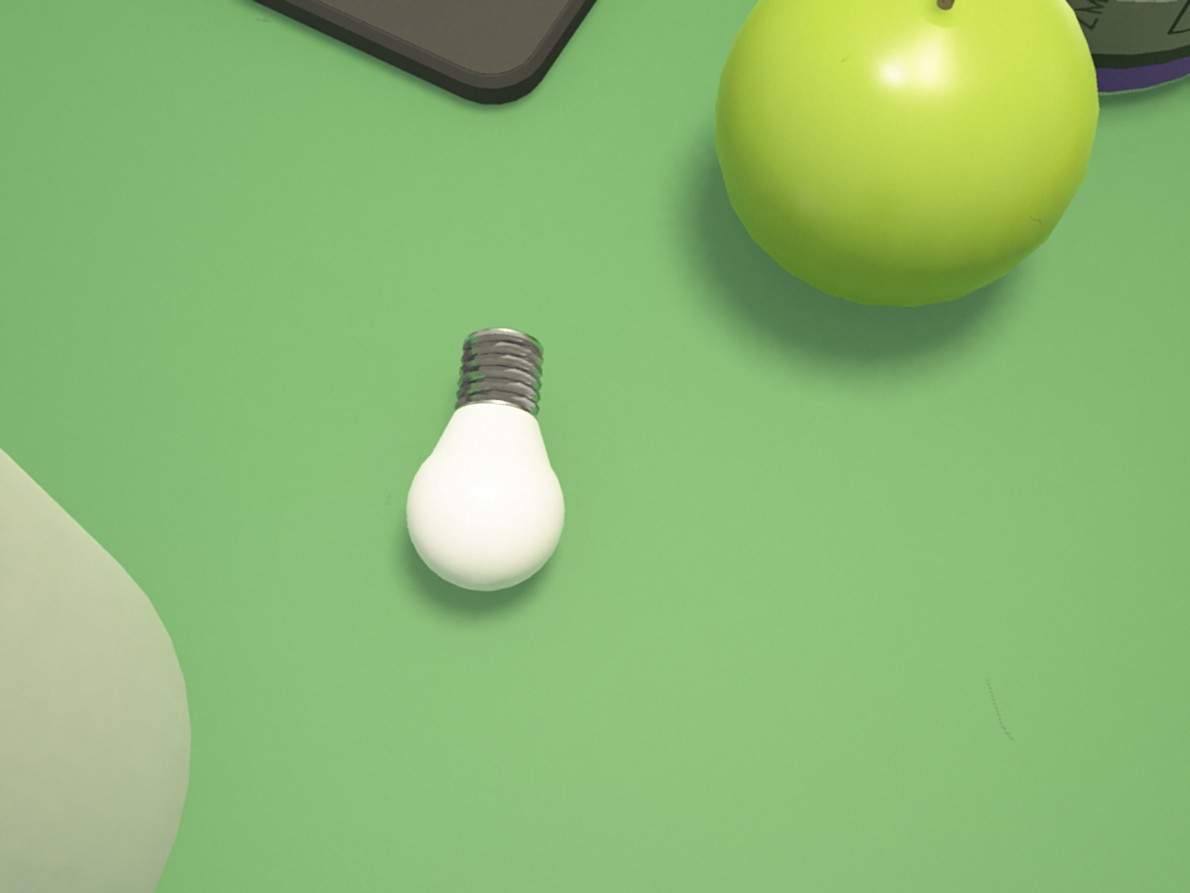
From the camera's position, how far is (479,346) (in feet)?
0.713

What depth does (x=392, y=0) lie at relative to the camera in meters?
0.256

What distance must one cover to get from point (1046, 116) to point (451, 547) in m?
0.109

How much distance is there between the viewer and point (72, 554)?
17.2 centimetres

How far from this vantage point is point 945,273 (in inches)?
8.20

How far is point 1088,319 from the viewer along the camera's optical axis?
241mm

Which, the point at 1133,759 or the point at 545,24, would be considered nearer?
the point at 1133,759

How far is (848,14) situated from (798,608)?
93mm

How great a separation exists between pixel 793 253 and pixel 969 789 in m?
0.089

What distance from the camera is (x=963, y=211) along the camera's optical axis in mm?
199

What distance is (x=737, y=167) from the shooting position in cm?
21.4

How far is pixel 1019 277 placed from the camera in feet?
0.801

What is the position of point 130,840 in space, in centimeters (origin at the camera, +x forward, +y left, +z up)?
(18.5, 6.4, -5.5)

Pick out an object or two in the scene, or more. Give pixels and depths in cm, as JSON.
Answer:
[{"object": "bulb", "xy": [489, 472], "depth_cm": 20.1}]

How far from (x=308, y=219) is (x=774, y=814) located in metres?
0.134

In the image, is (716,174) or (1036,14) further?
(716,174)

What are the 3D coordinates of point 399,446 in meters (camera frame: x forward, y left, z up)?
(0.229, 0.034, 0.000)

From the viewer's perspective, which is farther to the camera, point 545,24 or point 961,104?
point 545,24
